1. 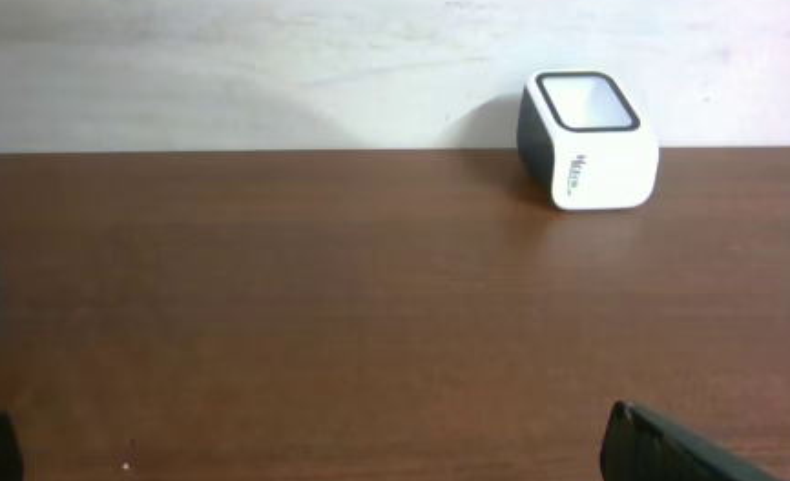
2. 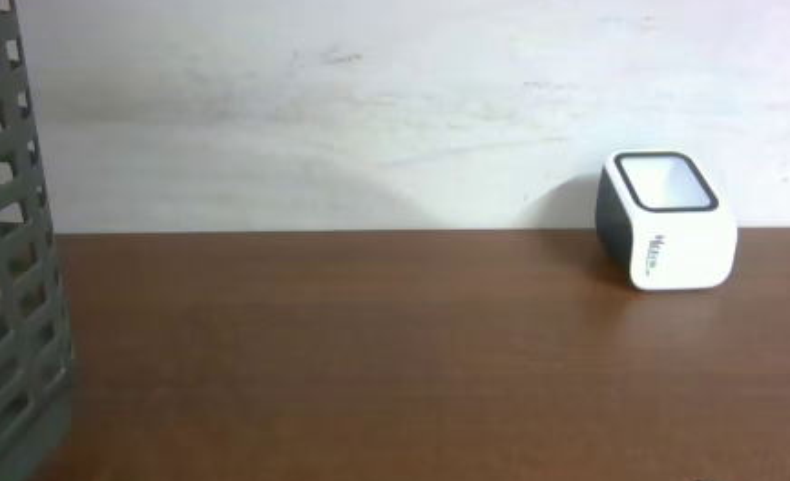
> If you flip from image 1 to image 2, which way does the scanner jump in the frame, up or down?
Down.
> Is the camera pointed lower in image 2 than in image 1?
No.
